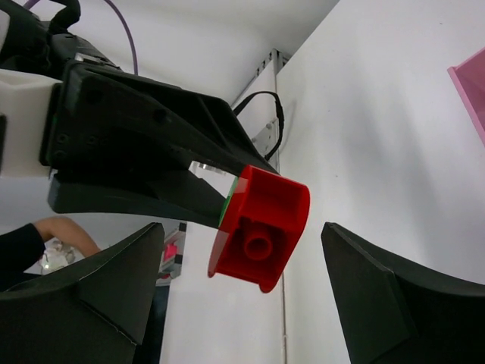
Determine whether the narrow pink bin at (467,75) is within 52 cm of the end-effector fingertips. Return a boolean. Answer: True
